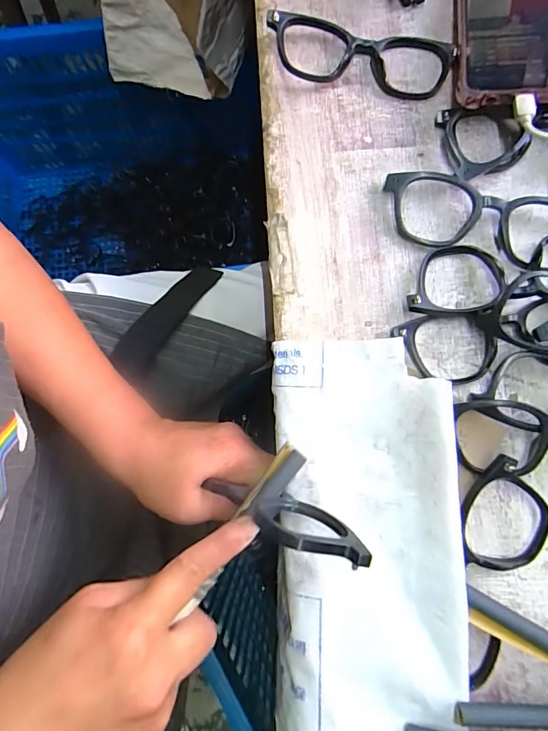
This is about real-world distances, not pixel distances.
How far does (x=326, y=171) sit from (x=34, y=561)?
34.6cm

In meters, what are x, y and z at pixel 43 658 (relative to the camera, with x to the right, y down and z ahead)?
(-0.102, 0.129, 0.210)

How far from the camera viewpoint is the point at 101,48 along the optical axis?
69.7 cm

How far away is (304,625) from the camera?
0.871 feet

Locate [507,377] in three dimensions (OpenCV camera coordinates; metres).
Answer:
(0.150, 0.007, 0.277)

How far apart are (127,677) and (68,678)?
0.025 m

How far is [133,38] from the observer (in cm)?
67.0

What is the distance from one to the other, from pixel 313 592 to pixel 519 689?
0.424ft

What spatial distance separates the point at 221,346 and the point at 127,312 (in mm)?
98

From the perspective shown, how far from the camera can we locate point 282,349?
283 mm

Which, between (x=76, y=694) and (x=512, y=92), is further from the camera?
(x=512, y=92)

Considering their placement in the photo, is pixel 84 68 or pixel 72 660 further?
pixel 84 68

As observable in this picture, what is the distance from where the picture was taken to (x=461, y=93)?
27.0cm

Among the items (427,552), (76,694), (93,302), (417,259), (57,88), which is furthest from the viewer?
(57,88)

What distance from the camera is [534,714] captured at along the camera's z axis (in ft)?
0.803

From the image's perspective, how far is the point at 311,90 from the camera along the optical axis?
0.297m

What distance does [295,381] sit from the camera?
0.916ft

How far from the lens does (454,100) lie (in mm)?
285

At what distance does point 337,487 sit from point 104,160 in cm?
108.6

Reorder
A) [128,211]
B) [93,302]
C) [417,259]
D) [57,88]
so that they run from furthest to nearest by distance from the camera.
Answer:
[128,211] → [57,88] → [93,302] → [417,259]

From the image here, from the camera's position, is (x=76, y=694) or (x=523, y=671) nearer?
(x=76, y=694)

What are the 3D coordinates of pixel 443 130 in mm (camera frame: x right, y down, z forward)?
(120, -166, 291)

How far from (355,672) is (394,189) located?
29.3cm
